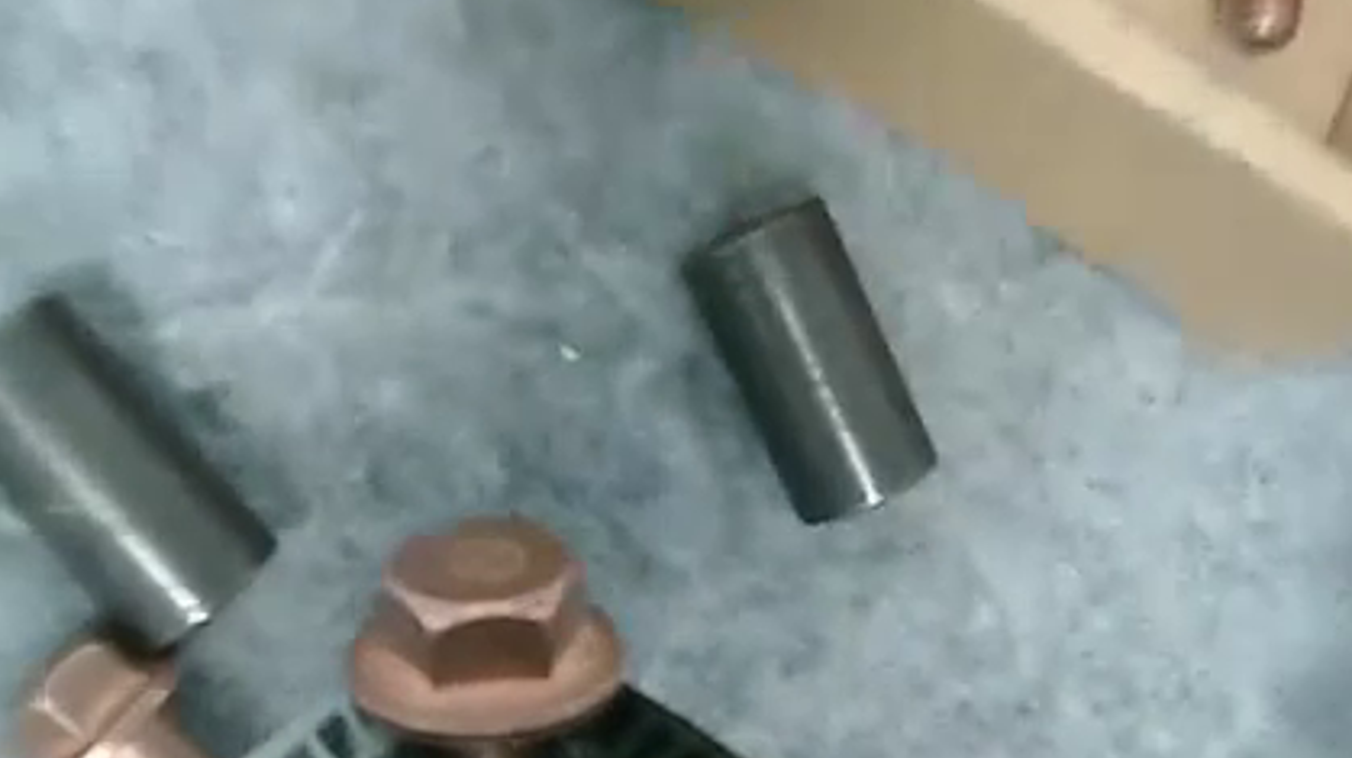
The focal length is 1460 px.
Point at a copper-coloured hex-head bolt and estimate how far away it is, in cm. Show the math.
Position in the image: (91, 714)
Opposite edges: (19, 716), (183, 730)
Apparent size = sqrt((183 - 19)^2 + (730 - 716)^2) = 165 px
Physical size: about 1.6 cm
Distance from the camera = focal length * physical size / apparent size = 1460 * 1.6 / 165 = 14.2 cm
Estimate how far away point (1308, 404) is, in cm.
18.5
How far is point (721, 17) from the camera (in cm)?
16.1
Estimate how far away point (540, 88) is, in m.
0.16
